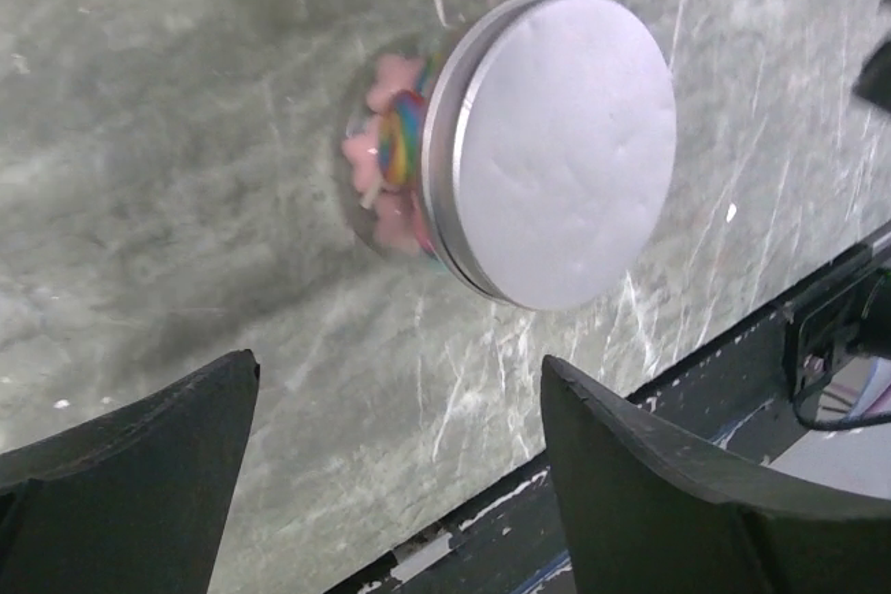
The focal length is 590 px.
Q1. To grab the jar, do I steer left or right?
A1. right

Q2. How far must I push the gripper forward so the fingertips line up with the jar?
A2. 3.7 centimetres

